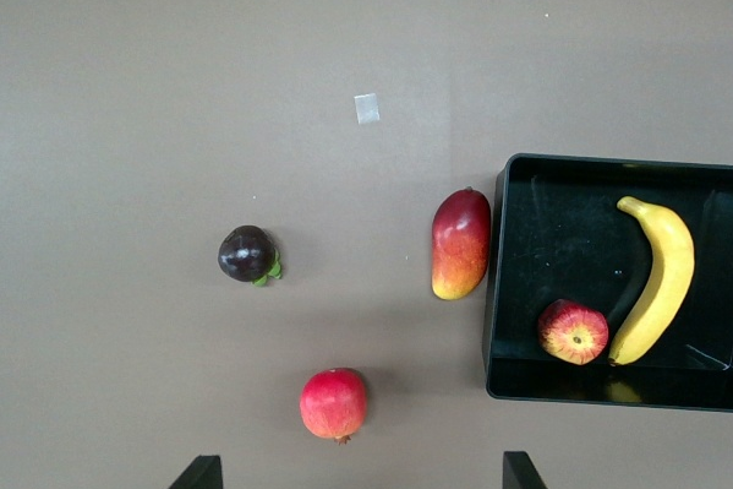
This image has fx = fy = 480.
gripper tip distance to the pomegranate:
14.6 inches
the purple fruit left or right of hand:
left
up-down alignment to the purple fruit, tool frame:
2.5 inches up
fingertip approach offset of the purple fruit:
13.8 inches
